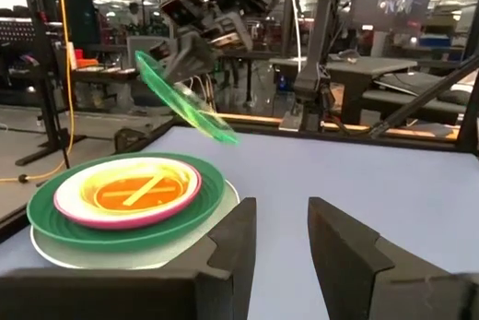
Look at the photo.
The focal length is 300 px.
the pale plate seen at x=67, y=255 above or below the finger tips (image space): below
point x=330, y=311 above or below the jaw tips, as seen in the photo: below
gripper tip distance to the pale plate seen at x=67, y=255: 307mm
